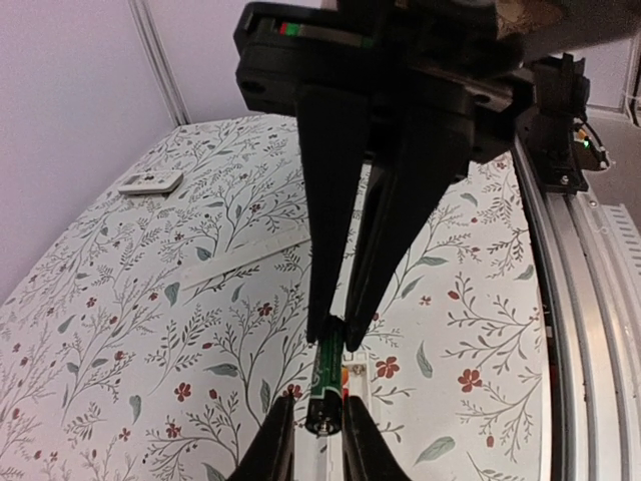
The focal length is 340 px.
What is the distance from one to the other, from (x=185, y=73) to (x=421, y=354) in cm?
78.5

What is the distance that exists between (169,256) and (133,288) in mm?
60

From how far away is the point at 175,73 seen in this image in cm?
72.7

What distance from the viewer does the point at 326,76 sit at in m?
0.087

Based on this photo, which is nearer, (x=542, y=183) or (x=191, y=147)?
(x=542, y=183)

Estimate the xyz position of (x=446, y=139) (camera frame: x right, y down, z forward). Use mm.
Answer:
(35, -26, 85)

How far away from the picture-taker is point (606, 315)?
0.217 metres

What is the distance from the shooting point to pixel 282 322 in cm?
29.1

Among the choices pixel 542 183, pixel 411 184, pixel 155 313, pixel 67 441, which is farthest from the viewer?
pixel 542 183

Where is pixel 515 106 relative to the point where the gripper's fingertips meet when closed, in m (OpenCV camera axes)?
(0.068, -0.097, 0.006)

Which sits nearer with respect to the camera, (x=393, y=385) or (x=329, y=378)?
(x=329, y=378)

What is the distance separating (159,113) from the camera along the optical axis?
2.416 feet

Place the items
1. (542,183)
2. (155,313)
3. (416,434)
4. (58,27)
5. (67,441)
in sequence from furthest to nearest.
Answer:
(58,27) > (542,183) > (155,313) > (67,441) > (416,434)

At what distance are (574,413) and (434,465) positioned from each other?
0.109 m

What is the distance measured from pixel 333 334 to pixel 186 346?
9.06 inches

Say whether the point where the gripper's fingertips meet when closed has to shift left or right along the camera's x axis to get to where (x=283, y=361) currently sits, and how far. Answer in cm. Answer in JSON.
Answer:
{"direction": "left", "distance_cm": 2.7}

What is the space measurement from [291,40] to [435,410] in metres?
0.232

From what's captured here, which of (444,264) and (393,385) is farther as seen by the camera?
(444,264)

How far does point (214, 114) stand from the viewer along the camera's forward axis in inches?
30.69

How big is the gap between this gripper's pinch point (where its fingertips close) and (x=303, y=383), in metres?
0.162

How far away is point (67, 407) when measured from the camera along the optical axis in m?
0.247

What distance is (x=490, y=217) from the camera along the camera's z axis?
1.099ft

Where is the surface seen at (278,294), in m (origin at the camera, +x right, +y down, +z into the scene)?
(-0.036, 0.054, 0.315)

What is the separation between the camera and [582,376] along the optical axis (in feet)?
0.623

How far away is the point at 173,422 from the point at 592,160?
57.9 cm

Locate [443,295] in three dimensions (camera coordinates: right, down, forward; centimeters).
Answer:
(10.8, 5.1, 27.8)

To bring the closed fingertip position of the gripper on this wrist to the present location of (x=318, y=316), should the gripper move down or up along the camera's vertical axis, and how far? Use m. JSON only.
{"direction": "up", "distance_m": 0.027}
